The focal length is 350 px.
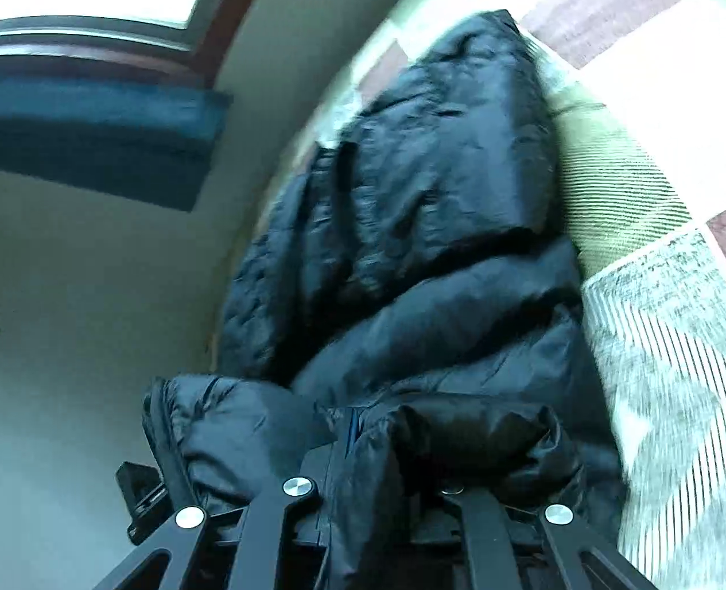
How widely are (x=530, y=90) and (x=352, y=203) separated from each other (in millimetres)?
139

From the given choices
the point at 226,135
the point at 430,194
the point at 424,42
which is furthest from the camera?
the point at 226,135

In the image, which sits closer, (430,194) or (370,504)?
(370,504)

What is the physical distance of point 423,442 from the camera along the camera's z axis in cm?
8.6

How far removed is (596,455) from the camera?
0.10 m

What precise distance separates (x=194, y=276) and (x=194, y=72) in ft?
2.41

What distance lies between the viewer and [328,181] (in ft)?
0.85

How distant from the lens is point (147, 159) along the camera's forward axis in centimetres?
64.9

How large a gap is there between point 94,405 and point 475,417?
1.27 meters

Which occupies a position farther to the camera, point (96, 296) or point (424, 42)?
point (96, 296)

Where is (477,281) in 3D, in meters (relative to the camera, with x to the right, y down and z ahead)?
(0.048, -0.006, 0.142)

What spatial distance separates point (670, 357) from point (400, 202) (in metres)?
0.15

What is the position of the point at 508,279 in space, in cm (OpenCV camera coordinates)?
(5.7, -0.7, 13.1)

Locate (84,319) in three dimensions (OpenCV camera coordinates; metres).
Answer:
(-1.009, 0.060, 0.981)

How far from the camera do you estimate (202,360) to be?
1.13 meters

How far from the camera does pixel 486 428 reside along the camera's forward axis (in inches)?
3.39

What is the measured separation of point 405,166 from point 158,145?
0.69 metres

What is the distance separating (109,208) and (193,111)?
49.6 centimetres

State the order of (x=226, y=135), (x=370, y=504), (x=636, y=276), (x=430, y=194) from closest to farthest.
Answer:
(x=370, y=504), (x=636, y=276), (x=430, y=194), (x=226, y=135)

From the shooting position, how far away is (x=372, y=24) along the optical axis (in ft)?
1.69

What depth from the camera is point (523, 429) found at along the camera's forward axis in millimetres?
87

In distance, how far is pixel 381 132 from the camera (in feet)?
0.74

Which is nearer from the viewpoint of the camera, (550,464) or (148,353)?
(550,464)
